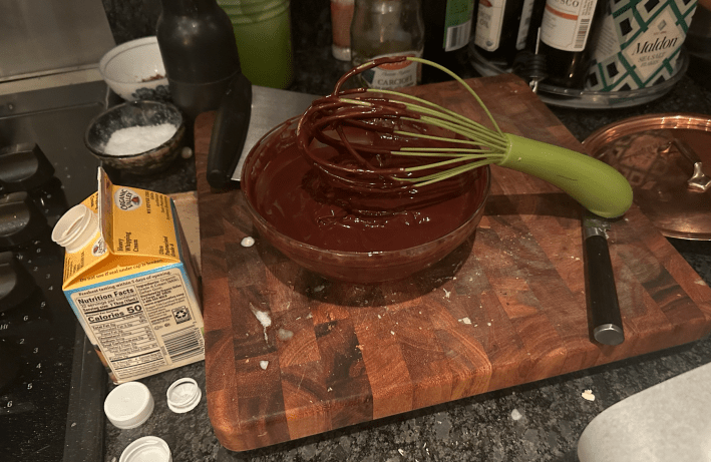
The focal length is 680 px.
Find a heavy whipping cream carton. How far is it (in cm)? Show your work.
Position in the image: (132, 281)
Edges: (100, 168), (160, 371)
Apparent span = √((160 - 100)² + (371 - 168)²) = 212 px
Physical span ≈ 13.4 cm
Depth = focal length × physical span / apparent span = 680 × 13.4 / 212 = 43.0 cm
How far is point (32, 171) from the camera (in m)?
0.621
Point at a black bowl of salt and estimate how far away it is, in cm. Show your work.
Position in the image: (137, 136)
Edges: (84, 141), (185, 131)
Apparent span = √((185 - 84)² + (141 - 131)²) = 101 px
Physical span ≈ 9.2 cm
Depth = focal length × physical span / apparent span = 680 × 9.2 / 101 = 61.9 cm
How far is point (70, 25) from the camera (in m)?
0.737
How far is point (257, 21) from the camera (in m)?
0.666
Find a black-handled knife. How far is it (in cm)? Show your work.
Position in the image: (601, 282)
Edges: (591, 212), (610, 344)
Apparent span = √((610 - 591)² + (344 - 212)²) = 133 px
Physical span ≈ 8.9 cm
Depth = focal length × physical span / apparent span = 680 × 8.9 / 133 = 45.5 cm
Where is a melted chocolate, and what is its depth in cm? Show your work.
Position in the image: (358, 177)
Edges: (248, 159), (484, 197)
Apparent span = √((484 - 248)² + (197 - 159)²) = 239 px
Physical span ≈ 16.4 cm
Depth = focal length × physical span / apparent span = 680 × 16.4 / 239 = 46.7 cm
